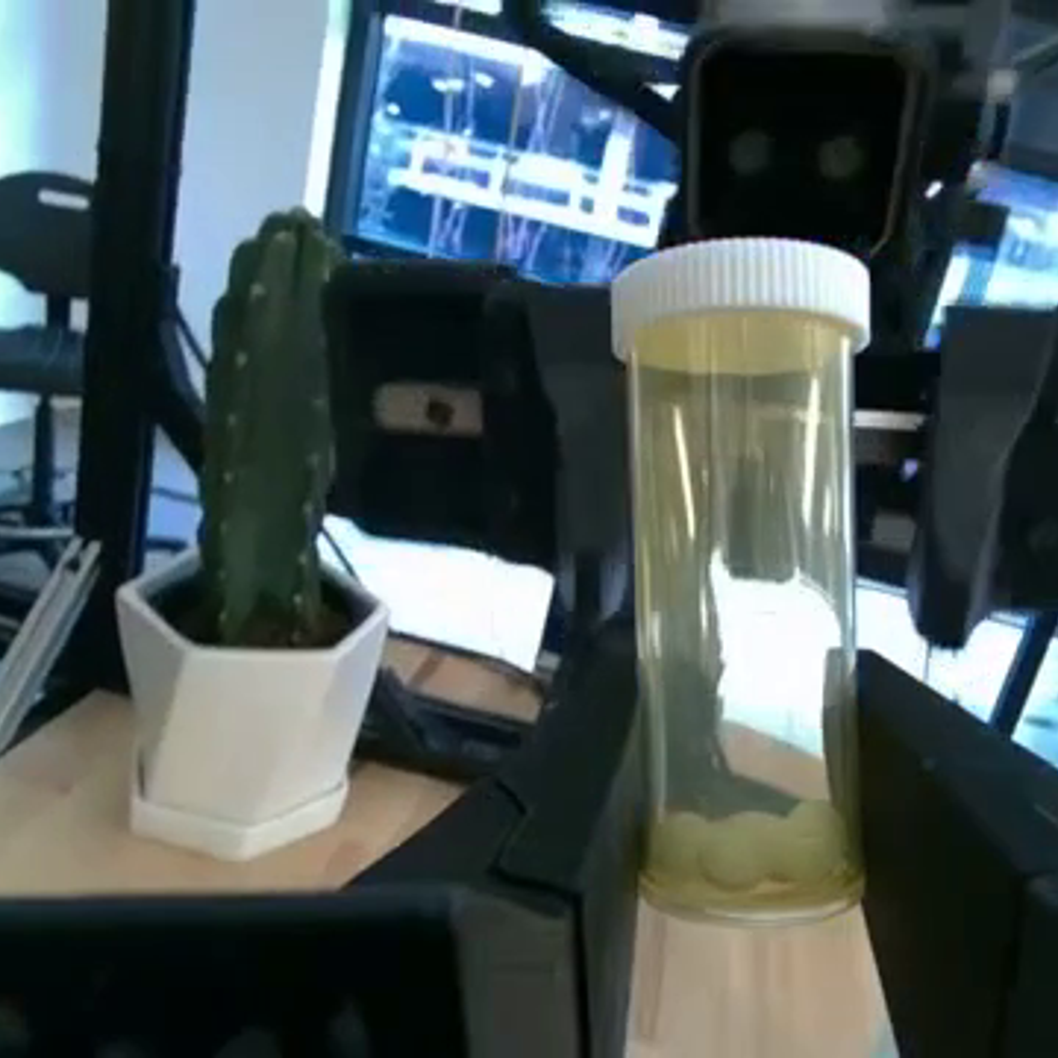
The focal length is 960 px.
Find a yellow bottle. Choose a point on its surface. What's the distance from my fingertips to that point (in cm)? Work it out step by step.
Where the fingertips would meet: pixel (744, 692), depth ≈ 10.9 cm
Yellow bottle: pixel (742, 310), depth ≈ 9.4 cm
Forward = object depth - fingertip depth = 9.4 - 10.9 = -1.5 cm
Right of the fingertips ≈ -0.2 cm
Down from the fingertips ≈ -4.0 cm
Distance = sqrt(forward^2 + right^2 + down^2) = sqrt((-1.5)^2 + (-0.2)^2 + (-4.0)^2) = 4.3 cm
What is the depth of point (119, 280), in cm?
57.1
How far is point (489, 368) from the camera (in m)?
0.187
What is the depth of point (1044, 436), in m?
0.184
